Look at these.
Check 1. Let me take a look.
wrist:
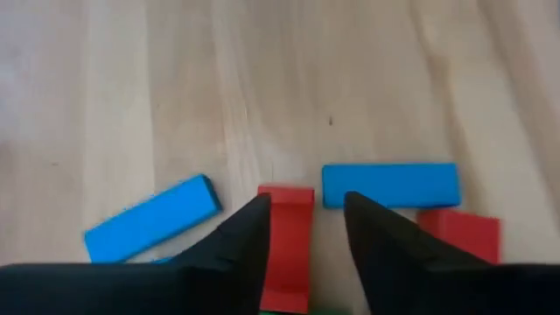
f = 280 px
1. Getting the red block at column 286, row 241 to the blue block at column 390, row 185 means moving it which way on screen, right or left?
right
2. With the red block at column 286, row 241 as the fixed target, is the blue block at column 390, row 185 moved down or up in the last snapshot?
down
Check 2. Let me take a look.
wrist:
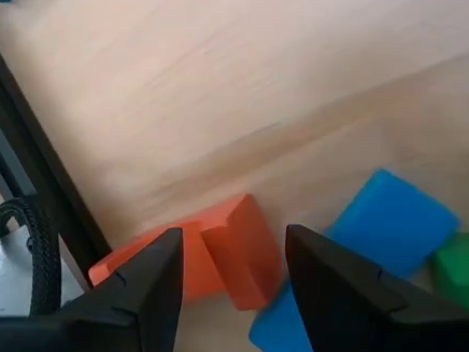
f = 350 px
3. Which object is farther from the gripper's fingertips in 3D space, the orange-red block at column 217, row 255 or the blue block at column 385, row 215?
blue block
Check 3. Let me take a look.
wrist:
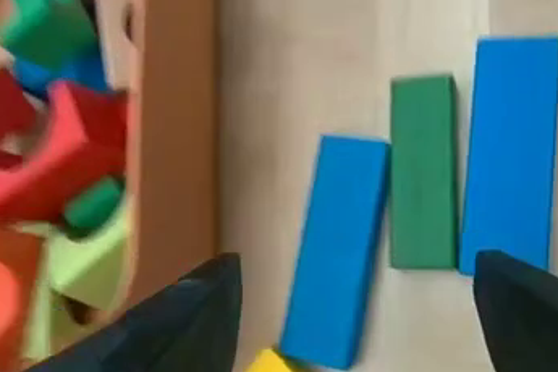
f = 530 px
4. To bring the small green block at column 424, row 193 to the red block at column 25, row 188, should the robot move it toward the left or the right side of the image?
left
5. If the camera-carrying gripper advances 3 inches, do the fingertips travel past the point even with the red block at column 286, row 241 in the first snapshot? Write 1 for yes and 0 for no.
1
